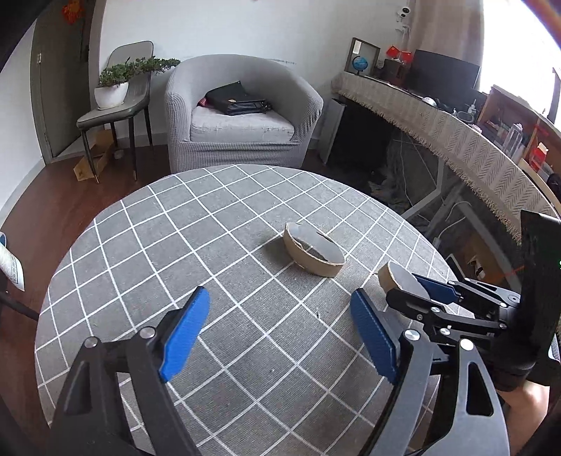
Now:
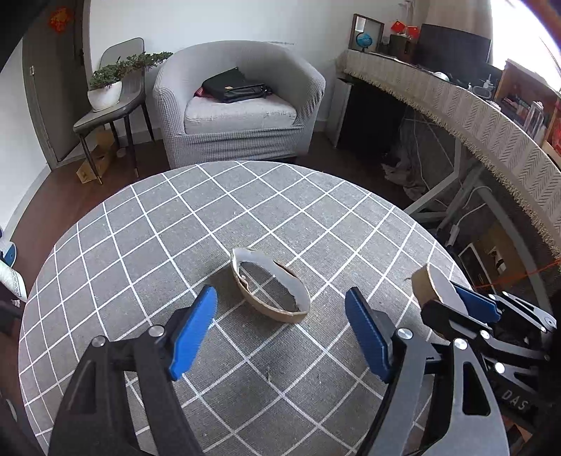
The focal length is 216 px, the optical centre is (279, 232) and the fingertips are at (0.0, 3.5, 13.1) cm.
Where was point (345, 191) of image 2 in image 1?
[352, 195]
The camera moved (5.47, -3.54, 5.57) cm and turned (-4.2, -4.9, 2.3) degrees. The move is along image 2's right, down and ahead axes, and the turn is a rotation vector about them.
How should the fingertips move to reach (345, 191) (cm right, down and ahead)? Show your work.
In image 1: (352, 195)
Lens distortion: small
Without the rotation = (352, 195) rotated by (4.2, 4.9, -2.3) degrees = (373, 173)
Disparity in x = 373 - 345 = 28 px
Pixels from centre = 373 - 279 = 94 px
Depth = (focal length * move right - pixels from centre * move ahead) / disparity = (216 * 5.47 - 94 * 5.57) / 28 = (1181.52 - 523.58) / 28 = 657.94 / 28 = 23.5 cm
Right of the camera ~ 7.6 cm
Down from the camera ~ -4.7 cm
Offset = (right, down, depth) - fingertips = (7.6, -4.7, 23.5) - (0.0, 3.5, 13.1) = (7.6, -8.2, 10.4) cm
Would the fingertips close on that exact spot? no
